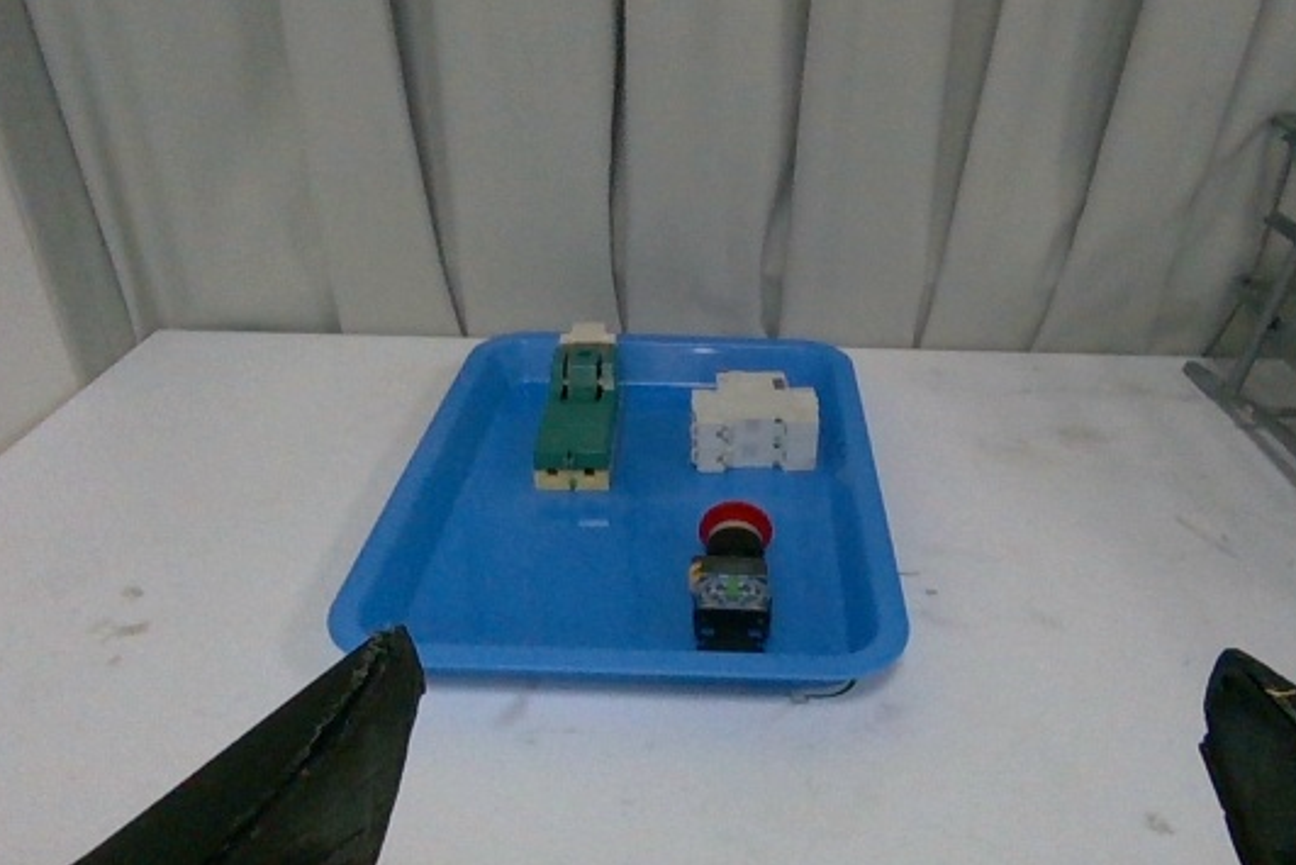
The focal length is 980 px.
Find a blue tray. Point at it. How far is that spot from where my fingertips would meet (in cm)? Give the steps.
Where the fingertips would meet: pixel (793, 640), depth ≈ 10.2 cm
Blue tray: pixel (476, 544), depth ≈ 52.6 cm
Ahead = object depth − fingertip depth = 52.6 − 10.2 = 42.4 cm
Right of the fingertips ≈ -13.4 cm
Down from the fingertips ≈ 3.7 cm
Total distance = √(ahead² + right² + down²) = √(42.4² + (-13.4)² + 3.7²) = 44.6 cm
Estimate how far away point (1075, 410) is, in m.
0.67
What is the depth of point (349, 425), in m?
0.63
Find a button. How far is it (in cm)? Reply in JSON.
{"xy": [732, 571], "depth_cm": 46.0}
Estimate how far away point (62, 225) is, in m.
0.65
